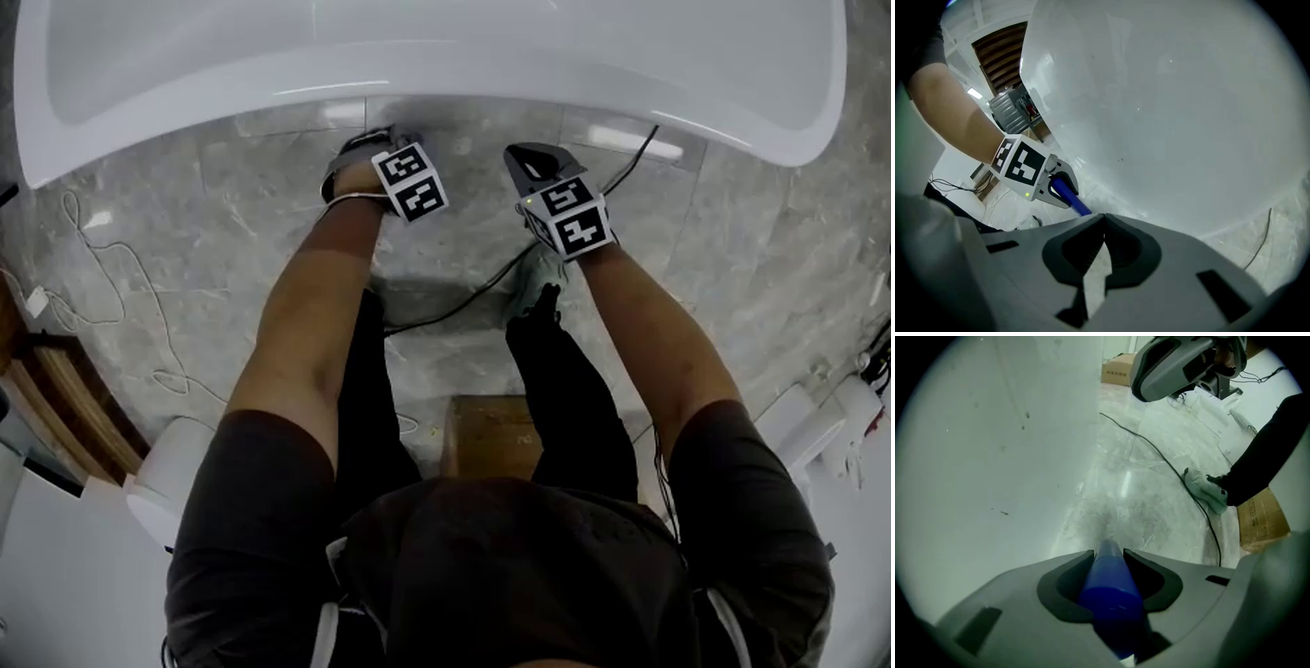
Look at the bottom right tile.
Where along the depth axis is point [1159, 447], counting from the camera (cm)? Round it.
42 centimeters.
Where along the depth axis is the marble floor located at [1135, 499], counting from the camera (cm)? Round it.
31 centimeters.
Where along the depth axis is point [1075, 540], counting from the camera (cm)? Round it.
25 centimeters.
